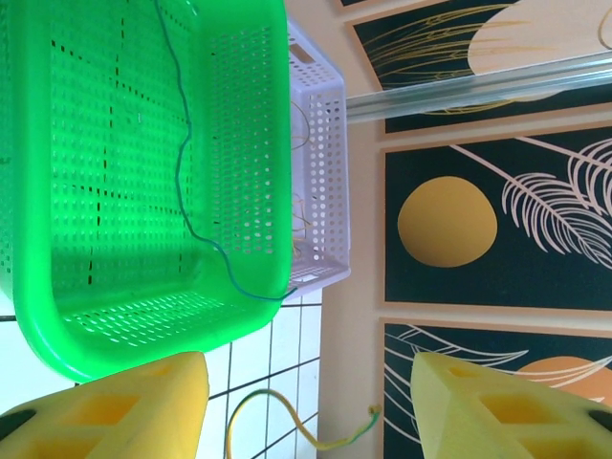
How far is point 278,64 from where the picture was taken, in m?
Estimated at 0.402 meters.
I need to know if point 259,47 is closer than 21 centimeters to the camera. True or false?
False.
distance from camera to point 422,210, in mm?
Its depth is about 747 millimeters.
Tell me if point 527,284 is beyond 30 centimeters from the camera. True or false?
True.
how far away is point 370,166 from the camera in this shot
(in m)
Around 0.804 meters.
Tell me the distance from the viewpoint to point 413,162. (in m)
Roughly 0.769 meters from the viewpoint.
